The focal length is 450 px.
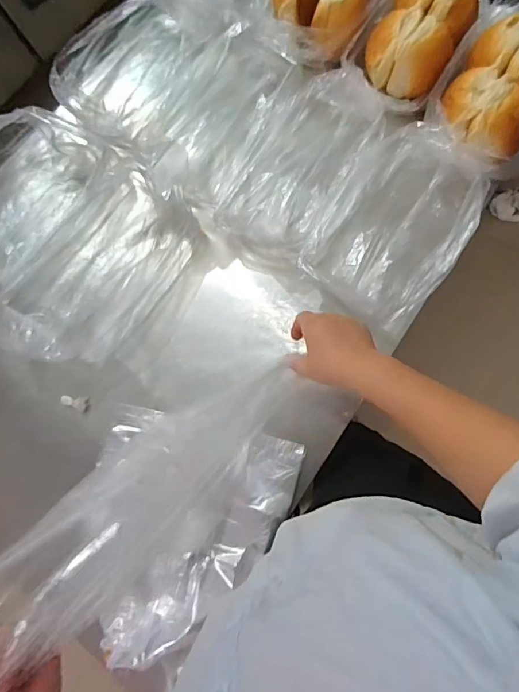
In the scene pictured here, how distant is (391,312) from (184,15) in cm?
73.3

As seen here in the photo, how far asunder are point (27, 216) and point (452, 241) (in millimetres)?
739

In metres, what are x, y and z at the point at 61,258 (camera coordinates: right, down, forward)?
(-0.336, -0.157, 0.804)

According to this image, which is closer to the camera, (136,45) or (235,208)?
(235,208)

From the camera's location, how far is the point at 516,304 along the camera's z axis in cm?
147.2

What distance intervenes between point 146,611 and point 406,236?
65.7 cm

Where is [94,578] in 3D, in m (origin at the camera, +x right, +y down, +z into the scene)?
(-0.135, 0.190, 0.416)

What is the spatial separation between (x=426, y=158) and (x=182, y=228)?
17.32 inches

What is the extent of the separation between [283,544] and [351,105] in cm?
71.1

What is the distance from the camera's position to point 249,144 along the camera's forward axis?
2.655ft

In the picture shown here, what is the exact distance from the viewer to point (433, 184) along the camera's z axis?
717mm

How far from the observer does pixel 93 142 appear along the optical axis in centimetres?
82.1

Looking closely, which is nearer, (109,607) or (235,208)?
(109,607)

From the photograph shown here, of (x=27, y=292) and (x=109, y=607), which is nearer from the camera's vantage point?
(x=109, y=607)

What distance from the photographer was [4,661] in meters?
0.38

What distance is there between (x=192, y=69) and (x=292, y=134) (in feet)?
0.71

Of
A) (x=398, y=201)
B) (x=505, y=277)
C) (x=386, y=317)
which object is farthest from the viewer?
(x=505, y=277)

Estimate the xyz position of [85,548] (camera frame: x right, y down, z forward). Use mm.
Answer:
(-144, 167, 419)

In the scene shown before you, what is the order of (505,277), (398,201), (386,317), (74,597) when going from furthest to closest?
(505,277) → (398,201) → (386,317) → (74,597)

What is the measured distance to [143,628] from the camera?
24.64 inches

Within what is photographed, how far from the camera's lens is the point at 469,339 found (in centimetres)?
154.1

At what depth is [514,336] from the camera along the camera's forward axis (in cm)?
147.0

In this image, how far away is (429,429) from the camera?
44.1cm
